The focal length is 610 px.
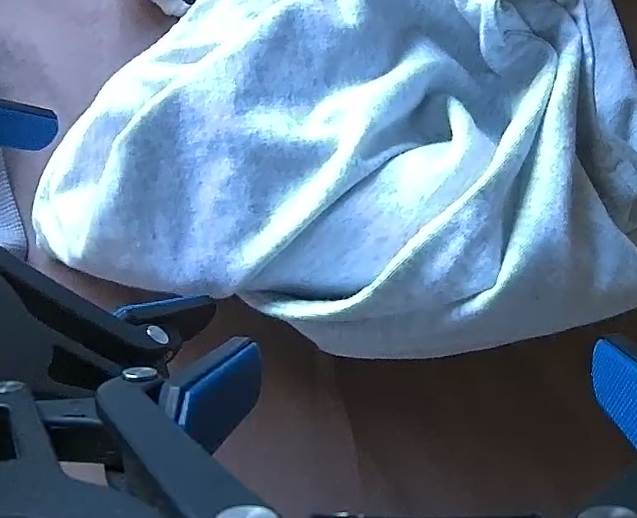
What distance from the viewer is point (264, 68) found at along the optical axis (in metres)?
0.192

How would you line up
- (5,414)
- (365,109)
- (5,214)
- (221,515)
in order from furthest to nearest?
(5,214)
(365,109)
(5,414)
(221,515)

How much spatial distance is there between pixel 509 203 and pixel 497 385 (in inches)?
3.66

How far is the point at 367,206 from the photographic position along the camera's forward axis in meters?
0.186

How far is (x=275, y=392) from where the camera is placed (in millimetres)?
248

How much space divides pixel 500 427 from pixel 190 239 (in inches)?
5.56

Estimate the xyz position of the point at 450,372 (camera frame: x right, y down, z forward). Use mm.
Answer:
(53, 47, 242)

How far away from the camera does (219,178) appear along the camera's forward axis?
0.195 meters

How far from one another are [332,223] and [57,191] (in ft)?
0.366

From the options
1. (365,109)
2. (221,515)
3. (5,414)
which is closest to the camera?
(221,515)

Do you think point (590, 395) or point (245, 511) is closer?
point (245, 511)

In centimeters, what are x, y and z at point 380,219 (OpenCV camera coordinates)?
(1.9, -1.2, 18.5)

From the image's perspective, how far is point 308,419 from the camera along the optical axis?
243 millimetres

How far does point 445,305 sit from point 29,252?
21.0 centimetres

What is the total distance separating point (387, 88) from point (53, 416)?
0.459 feet

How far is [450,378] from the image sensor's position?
24.1 cm

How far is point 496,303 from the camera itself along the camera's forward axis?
17.7 centimetres

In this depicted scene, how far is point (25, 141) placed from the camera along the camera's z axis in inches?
9.69

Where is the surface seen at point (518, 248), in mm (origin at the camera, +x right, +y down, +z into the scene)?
(59, -3, 174)

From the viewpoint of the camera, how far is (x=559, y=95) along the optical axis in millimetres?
181

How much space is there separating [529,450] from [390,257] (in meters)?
0.110

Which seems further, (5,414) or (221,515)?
(5,414)

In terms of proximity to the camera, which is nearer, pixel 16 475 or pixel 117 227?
pixel 16 475
